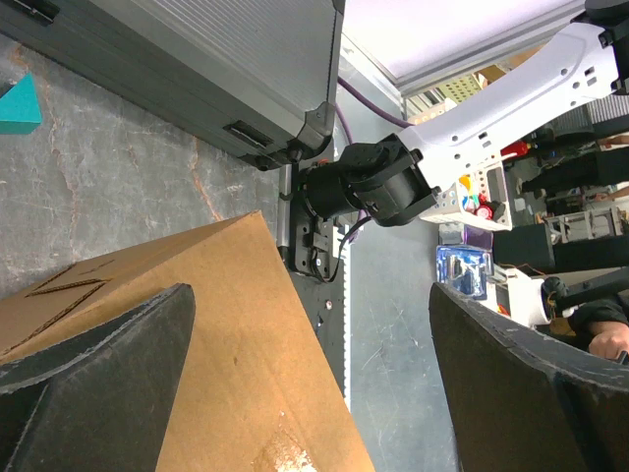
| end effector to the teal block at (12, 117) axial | 149mm |
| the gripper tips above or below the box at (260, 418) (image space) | above |
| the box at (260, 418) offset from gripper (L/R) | 19mm to the left |
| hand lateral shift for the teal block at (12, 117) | 187mm to the left |
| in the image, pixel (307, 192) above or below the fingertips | above |
